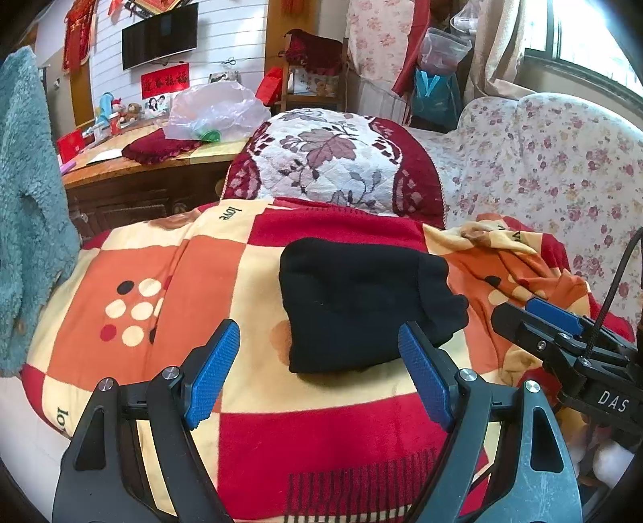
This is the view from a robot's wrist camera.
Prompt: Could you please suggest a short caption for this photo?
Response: Robot gripper over a colourful bed

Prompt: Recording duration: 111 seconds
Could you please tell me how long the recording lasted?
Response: The recording lasted 111 seconds.

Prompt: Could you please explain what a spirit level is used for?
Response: A spirit level is used to check whether a surface is perfectly horizontal or vertical.

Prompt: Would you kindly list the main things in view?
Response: Blanket, folded cloth, pillow, screen, plastic bag, desk, curtain, gripper jaws

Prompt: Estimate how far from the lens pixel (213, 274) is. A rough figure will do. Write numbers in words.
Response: Thirty centimetres

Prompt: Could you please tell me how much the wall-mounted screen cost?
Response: I can't tell what it cost from a photo.

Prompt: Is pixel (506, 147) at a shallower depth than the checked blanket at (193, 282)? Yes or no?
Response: No

